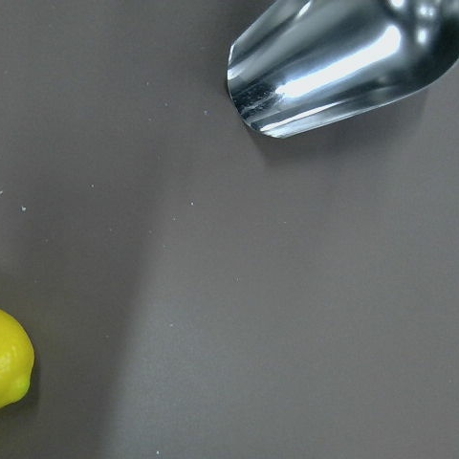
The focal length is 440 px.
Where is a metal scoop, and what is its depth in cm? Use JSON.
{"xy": [349, 62], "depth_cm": 27.5}
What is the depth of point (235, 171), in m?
0.305
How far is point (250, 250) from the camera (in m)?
0.309
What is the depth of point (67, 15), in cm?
30.4
